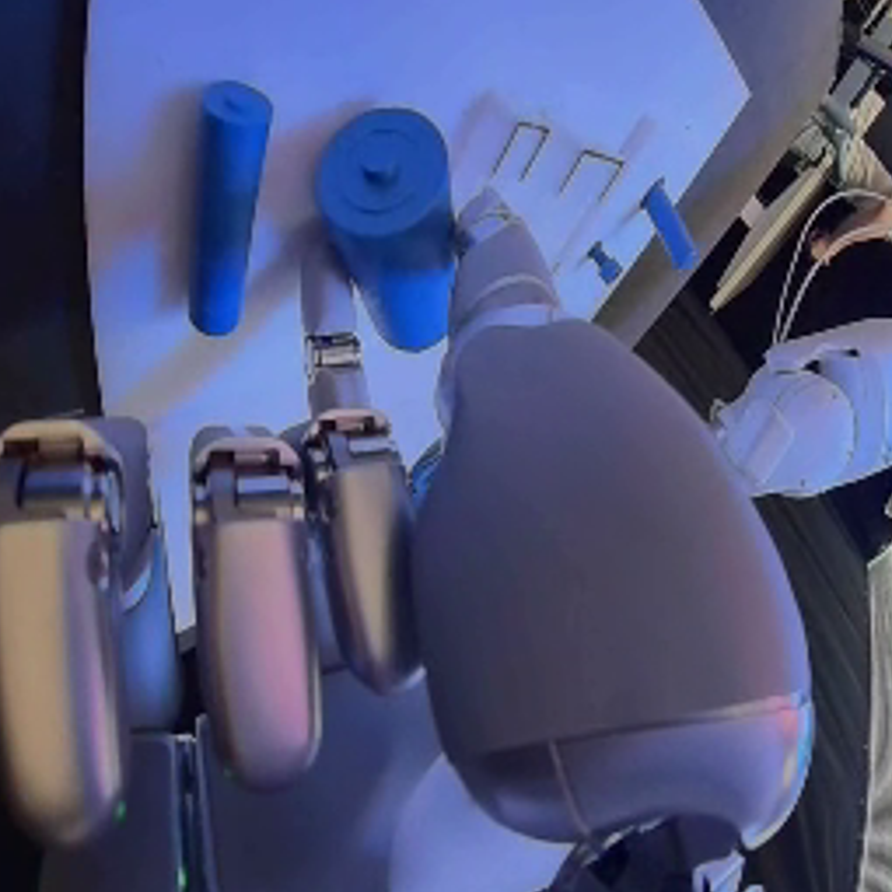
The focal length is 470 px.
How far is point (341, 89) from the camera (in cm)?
10.1
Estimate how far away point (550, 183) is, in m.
0.161
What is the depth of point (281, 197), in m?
0.112
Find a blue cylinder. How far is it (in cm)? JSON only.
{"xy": [236, 120], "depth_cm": 7.6}
